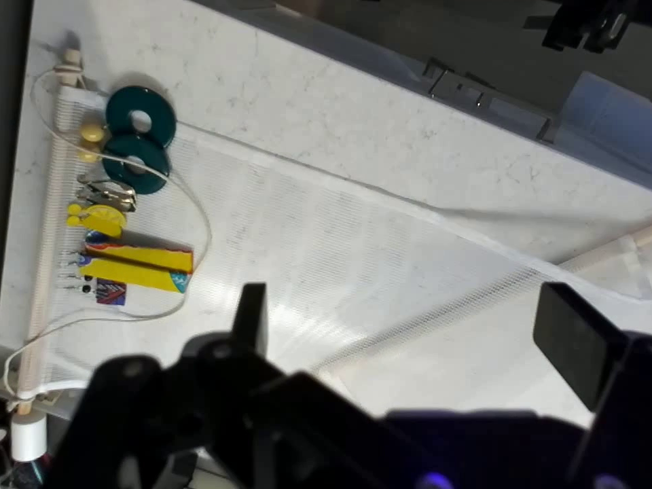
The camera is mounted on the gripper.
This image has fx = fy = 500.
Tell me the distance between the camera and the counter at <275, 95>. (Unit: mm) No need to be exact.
About 391 mm.
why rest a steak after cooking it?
So it keeps its juices
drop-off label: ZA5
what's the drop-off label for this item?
The drop-off label is ZA5.
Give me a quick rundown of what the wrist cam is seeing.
A sheer white piece of fabric or mesh with a rod along its left edge lies on a pale speckled surface, with a white cord looping over it. Small colourful items, including two dark teal rings and some yellow pieces, sit near the rod. Black gripper parts fill the bottom of the view.
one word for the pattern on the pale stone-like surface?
Speckled
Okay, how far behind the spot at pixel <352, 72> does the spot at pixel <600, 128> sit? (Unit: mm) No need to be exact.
About 733 mm.
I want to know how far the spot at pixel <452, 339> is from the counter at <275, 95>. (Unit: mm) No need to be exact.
About 279 mm.
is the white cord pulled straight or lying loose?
Lying loose in a curve
